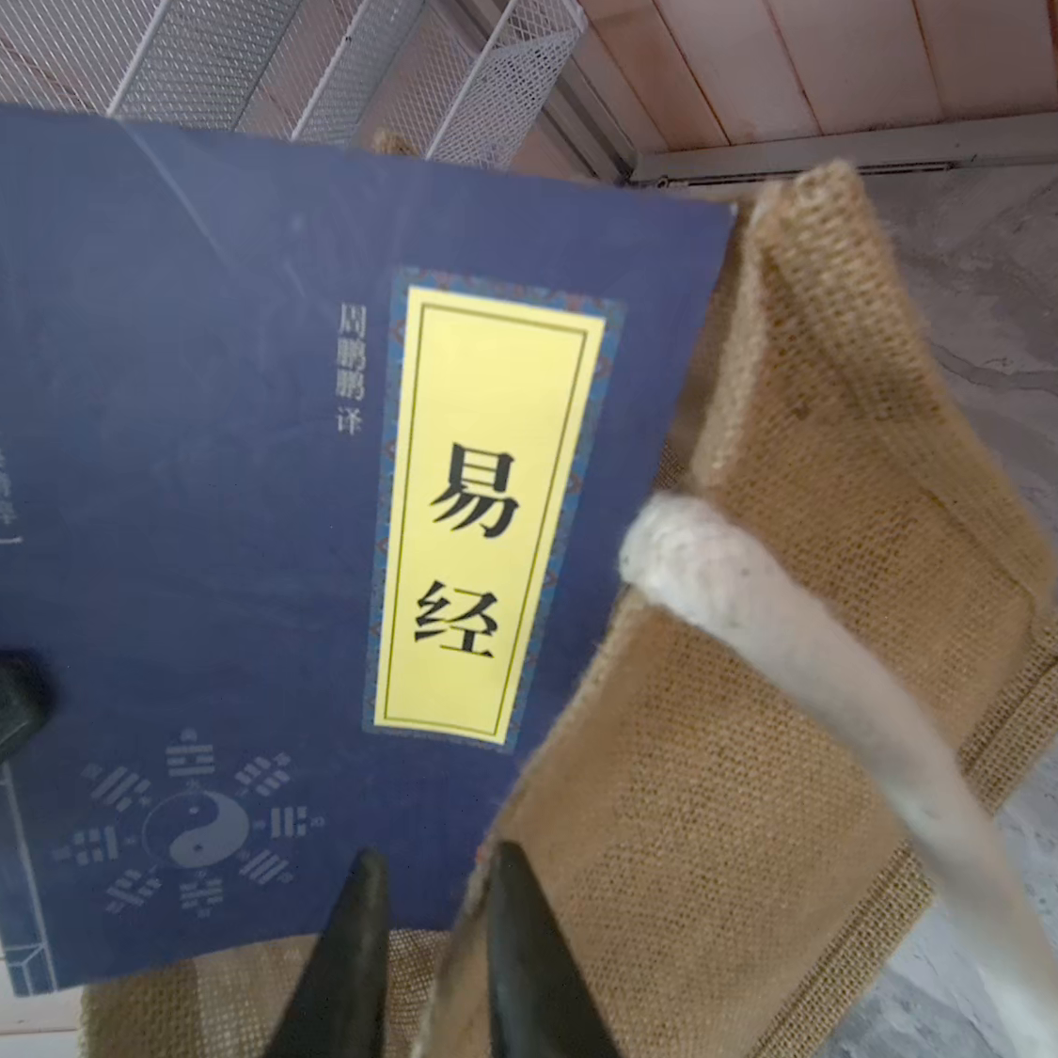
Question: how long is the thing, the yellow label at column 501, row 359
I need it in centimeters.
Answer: around 8cm

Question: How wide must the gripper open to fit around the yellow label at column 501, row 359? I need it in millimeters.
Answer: around 27mm

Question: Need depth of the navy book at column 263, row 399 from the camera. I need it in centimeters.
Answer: around 10cm

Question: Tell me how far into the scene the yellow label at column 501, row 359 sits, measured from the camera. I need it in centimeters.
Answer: around 9cm

